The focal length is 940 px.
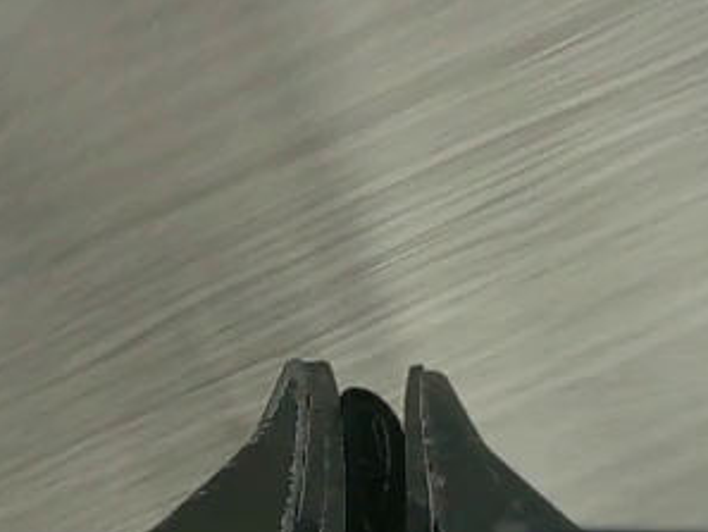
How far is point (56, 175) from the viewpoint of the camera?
0.703 ft

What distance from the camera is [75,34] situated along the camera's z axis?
0.689 ft

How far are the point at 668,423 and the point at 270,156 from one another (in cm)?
11.9

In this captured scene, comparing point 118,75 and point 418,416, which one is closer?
point 418,416

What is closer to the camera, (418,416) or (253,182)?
(418,416)

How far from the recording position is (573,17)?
0.709ft

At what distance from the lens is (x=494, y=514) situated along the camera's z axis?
85mm

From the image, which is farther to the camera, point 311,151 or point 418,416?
point 311,151

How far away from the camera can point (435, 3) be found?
8.42 inches

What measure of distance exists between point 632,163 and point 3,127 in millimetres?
146

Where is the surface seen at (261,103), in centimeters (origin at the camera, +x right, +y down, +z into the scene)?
(-2.1, -3.7, 21.5)

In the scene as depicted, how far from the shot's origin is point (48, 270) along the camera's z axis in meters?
0.217

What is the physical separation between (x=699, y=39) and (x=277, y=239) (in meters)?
0.111

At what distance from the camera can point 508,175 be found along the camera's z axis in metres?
0.220

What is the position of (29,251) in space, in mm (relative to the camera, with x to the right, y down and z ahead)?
(-74, -3, 216)

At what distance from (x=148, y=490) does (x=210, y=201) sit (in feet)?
0.233

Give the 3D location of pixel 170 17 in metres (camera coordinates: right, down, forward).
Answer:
(-0.041, -0.055, 0.211)

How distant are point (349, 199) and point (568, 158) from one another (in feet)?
0.174

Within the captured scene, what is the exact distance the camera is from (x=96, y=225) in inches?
8.52

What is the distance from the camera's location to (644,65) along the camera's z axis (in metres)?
0.219

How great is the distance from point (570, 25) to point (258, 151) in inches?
3.08
